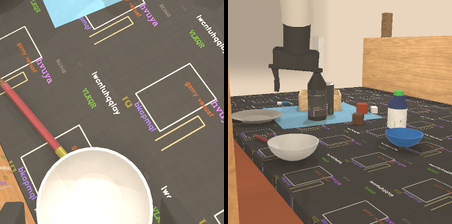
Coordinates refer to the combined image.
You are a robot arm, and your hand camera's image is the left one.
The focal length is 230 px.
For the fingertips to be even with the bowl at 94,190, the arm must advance 13.5cm.
